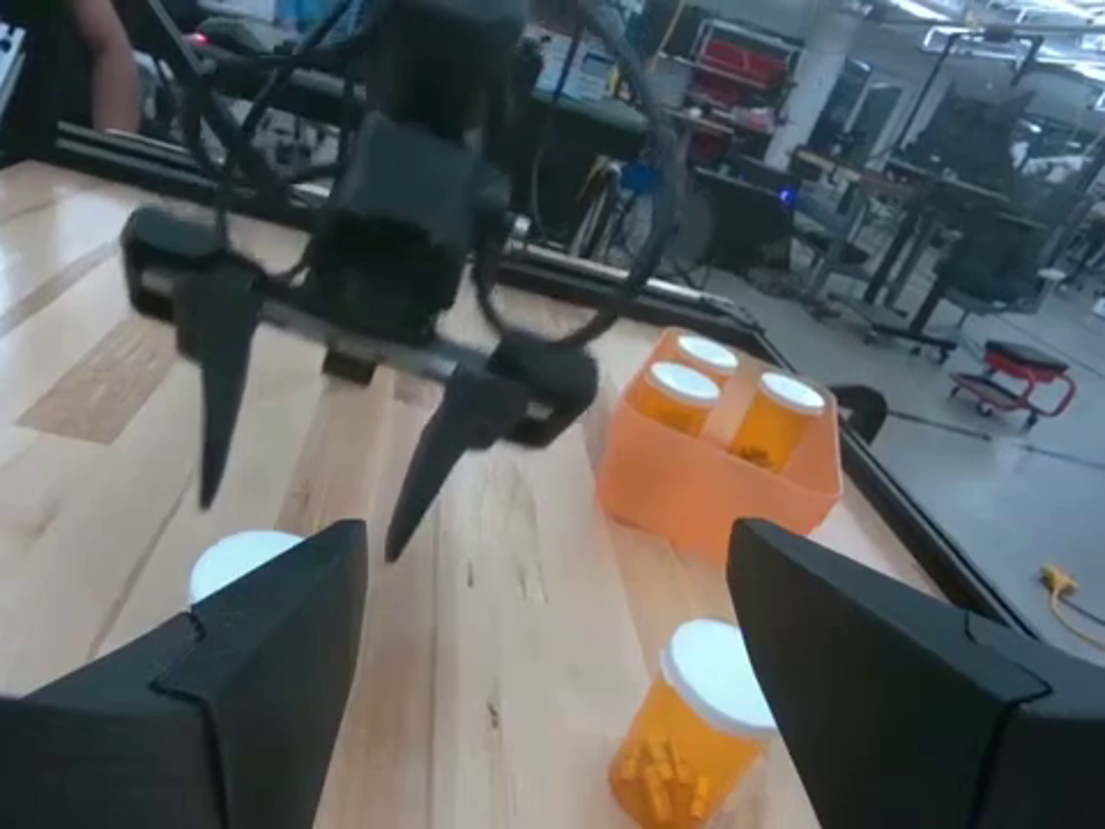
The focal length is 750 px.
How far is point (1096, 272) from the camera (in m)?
4.446
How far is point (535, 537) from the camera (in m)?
0.398
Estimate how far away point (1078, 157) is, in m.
4.220
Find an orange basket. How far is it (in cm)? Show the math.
Position in the image: (677, 487)
Endpoints: (615, 408), (831, 505)
Size in the image = √((831 − 615)² + (505 − 408)²) = 237 px
True size ≈ 12.4 cm
Depth = focal length × true size / size in the image = 750 × 12.4 / 237 = 39.2 cm
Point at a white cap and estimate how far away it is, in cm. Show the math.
Position in the image: (710, 675)
Endpoints: (689, 621), (732, 733)
Size in the image = √((732 − 689)² + (733 − 621)²) = 120 px
True size ≈ 4.0 cm
Depth = focal length × true size / size in the image = 750 × 4.0 / 120 = 25.0 cm
